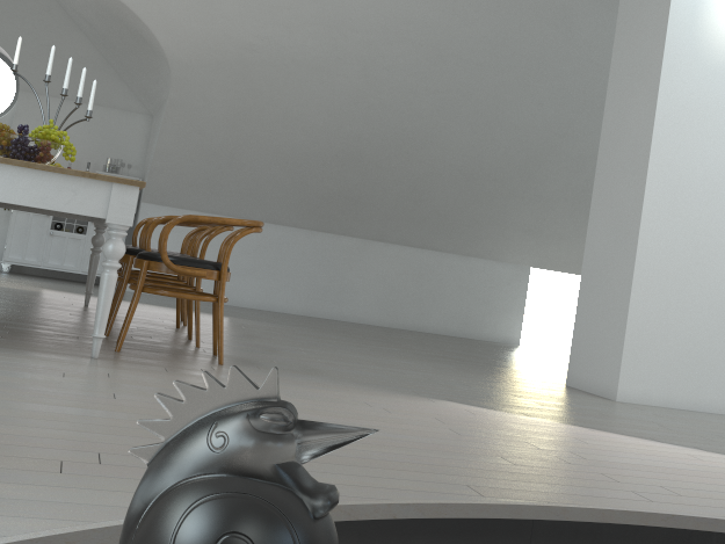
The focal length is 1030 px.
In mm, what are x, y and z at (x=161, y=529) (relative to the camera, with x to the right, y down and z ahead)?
(-281, 361, 1508)

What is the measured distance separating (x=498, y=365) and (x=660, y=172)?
2.21 metres

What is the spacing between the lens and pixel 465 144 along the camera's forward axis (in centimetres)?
999

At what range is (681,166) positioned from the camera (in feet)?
21.2

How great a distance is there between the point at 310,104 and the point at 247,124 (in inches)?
25.3

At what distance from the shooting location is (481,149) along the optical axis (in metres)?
10.1

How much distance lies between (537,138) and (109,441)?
7681 mm

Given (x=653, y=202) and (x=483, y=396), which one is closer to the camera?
(x=483, y=396)

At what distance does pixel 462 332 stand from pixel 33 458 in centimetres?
923

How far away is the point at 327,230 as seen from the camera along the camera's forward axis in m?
11.1

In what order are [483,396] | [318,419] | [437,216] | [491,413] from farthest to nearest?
[437,216]
[483,396]
[491,413]
[318,419]

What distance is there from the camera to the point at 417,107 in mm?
9543

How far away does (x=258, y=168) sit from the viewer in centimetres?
1020

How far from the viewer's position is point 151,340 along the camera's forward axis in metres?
5.85

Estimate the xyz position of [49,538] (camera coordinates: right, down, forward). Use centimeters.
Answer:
(-56, 48, 194)

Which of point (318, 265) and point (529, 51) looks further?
point (318, 265)

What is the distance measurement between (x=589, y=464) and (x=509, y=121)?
6437 millimetres

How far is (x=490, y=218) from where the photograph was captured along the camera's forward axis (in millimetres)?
10978

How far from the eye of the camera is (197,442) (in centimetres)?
157

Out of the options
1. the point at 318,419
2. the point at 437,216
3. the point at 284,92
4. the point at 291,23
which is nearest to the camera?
the point at 318,419

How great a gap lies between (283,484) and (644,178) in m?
5.32

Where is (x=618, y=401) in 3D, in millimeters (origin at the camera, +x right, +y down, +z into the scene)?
(1599, 810, 6395)

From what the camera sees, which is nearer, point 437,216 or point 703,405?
point 703,405
